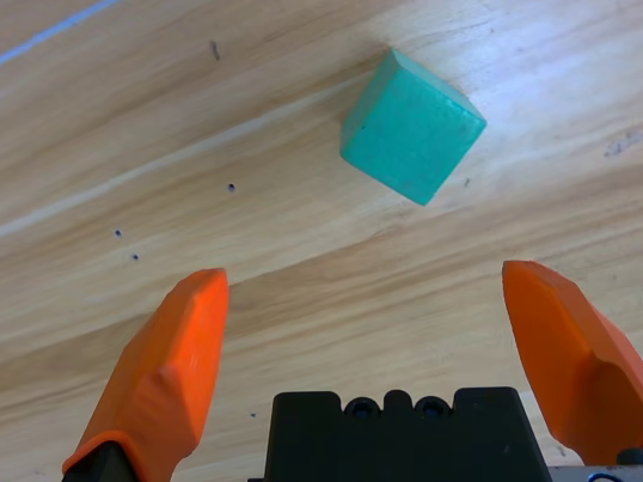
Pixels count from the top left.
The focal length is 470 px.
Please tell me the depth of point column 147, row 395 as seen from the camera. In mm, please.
91
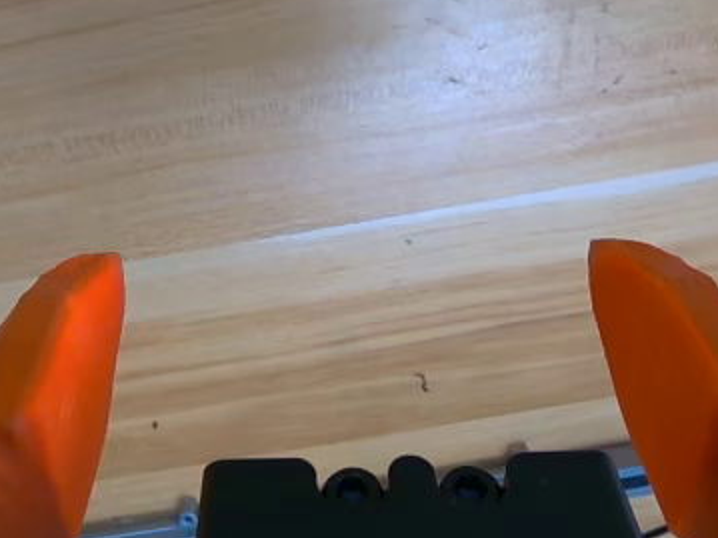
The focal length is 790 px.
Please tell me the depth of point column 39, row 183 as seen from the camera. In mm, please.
257
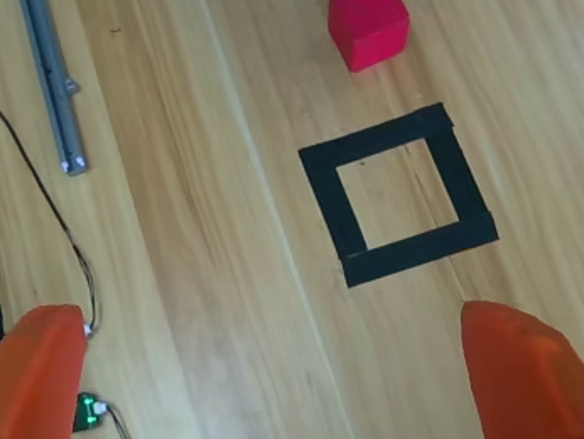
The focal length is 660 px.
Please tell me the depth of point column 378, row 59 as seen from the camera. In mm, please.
474
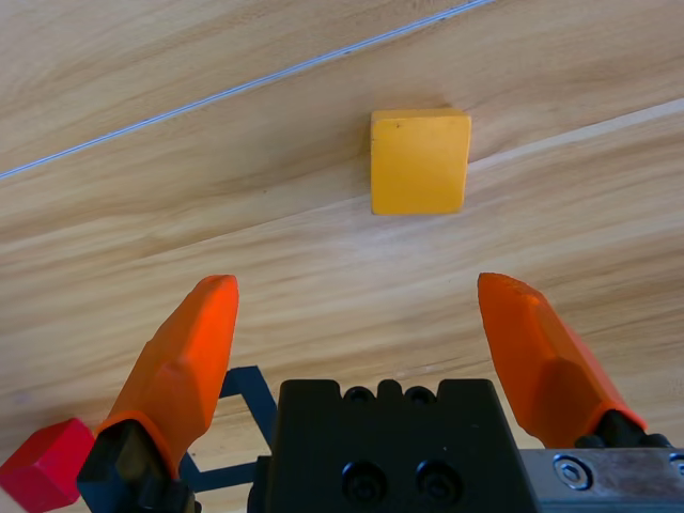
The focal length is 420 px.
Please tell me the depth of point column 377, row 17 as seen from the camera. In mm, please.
181
